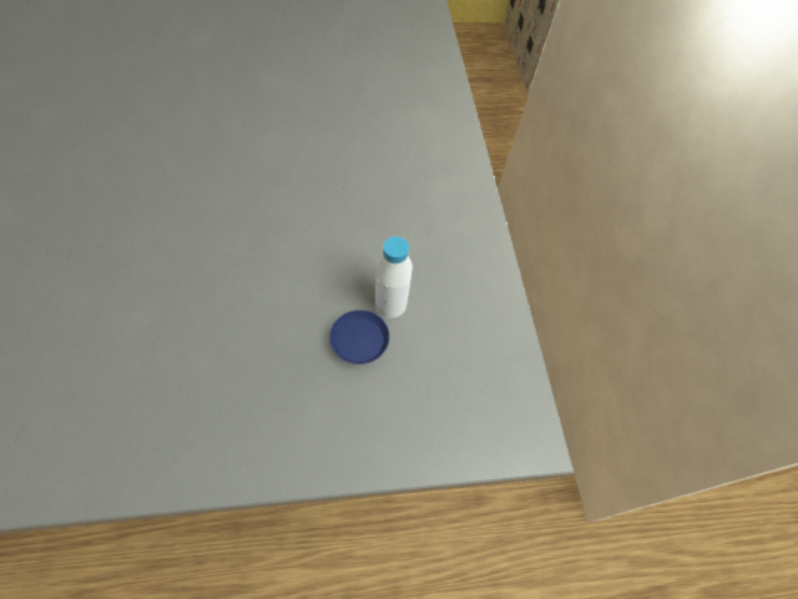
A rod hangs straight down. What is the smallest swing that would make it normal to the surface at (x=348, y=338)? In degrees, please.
0
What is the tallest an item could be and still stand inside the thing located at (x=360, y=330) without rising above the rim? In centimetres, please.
1.1
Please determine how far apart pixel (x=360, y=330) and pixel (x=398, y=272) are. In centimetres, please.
11.6
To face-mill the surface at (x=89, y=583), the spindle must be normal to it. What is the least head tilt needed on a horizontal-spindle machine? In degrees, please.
90
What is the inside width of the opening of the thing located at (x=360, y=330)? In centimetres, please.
7.6
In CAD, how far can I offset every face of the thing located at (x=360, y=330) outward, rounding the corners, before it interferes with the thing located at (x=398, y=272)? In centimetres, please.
0.9
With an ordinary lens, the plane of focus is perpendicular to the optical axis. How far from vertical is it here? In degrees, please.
59
